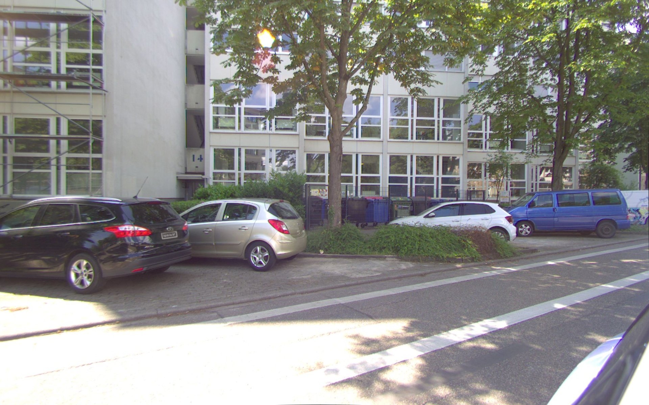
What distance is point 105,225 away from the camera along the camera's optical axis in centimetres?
525

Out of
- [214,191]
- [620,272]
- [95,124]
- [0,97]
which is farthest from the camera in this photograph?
[214,191]

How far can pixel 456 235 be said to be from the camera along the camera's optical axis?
28.4 ft

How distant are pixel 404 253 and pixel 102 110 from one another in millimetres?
11616

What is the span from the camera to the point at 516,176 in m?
23.1

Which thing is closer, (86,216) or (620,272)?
(86,216)

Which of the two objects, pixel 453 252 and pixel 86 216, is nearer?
pixel 86 216

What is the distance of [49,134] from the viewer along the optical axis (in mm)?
12161

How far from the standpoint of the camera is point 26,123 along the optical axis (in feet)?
45.7

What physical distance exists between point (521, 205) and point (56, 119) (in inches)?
726

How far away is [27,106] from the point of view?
1209 cm

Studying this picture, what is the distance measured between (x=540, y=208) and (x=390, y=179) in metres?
9.49

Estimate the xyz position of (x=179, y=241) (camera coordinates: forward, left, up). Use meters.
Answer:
(6.00, 2.52, -0.74)

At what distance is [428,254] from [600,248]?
245 inches

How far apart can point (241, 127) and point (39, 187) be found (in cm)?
975

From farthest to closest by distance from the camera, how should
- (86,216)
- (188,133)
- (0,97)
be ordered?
(188,133) > (0,97) > (86,216)

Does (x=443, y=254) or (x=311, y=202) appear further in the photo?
(x=311, y=202)

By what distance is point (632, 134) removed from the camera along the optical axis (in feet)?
69.1

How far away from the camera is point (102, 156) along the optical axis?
12182 mm

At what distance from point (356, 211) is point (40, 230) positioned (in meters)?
11.4

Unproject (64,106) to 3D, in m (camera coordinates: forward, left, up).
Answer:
(12.15, 9.27, 3.22)

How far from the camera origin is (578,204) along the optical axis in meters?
13.4

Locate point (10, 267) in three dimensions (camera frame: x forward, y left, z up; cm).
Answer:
(584, 540, -116)
